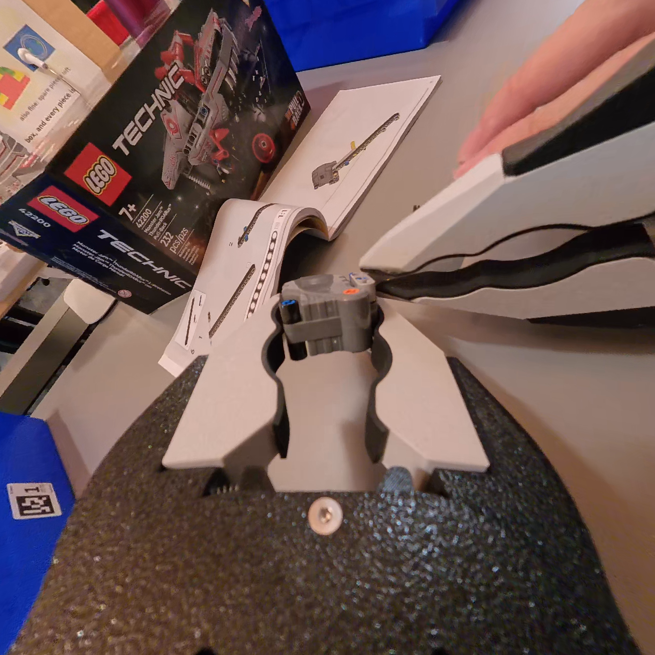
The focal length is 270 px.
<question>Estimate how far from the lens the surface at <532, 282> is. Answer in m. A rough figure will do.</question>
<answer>Around 0.10 m</answer>
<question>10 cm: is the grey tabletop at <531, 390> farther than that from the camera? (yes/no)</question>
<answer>Yes</answer>
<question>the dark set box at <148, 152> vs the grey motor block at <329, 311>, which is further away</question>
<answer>The dark set box</answer>
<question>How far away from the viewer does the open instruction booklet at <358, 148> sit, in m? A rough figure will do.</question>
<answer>Around 0.27 m</answer>
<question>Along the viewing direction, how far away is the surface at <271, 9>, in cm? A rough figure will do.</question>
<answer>Around 34 cm</answer>
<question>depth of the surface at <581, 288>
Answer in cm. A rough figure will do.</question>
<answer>Around 10 cm</answer>
